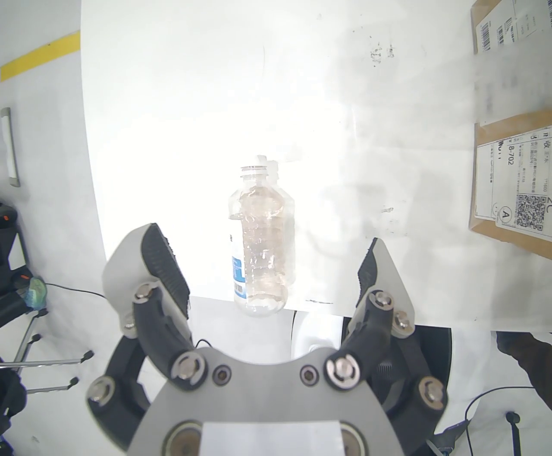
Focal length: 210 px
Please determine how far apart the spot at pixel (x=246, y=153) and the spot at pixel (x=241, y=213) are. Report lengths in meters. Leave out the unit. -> 0.083
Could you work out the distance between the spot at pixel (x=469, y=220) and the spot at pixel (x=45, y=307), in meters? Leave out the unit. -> 2.271
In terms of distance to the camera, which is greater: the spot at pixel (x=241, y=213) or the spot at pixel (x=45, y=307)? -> spot at pixel (x=45, y=307)
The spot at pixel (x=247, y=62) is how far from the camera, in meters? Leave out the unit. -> 0.232
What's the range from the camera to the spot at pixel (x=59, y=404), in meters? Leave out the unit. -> 1.670
